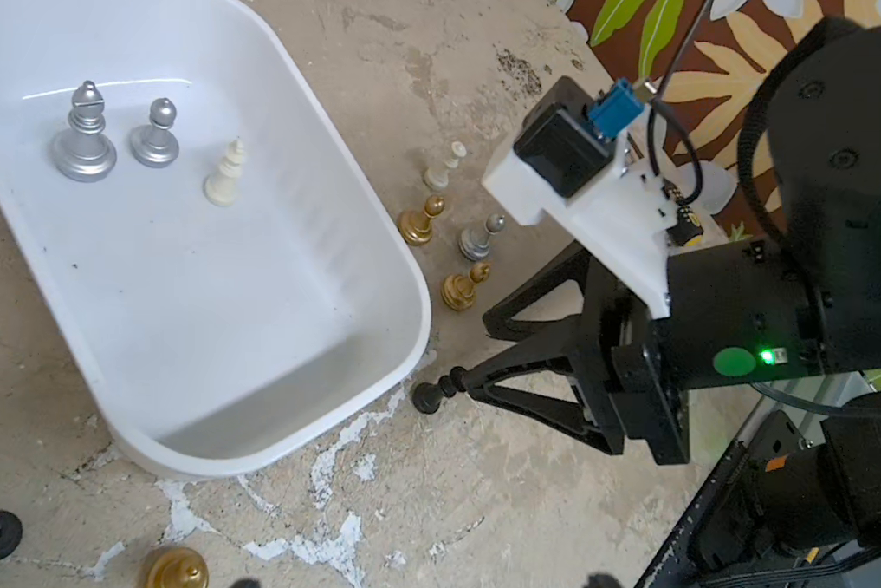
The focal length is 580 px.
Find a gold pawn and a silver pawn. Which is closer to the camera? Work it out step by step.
Gold pawn: pixel (457, 295), depth: about 39.8 cm
Silver pawn: pixel (152, 140), depth: about 33.1 cm
Compare the depths: 33.1 < 39.8
Answer: silver pawn
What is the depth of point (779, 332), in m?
0.224
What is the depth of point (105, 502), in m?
0.255
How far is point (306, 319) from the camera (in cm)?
34.1
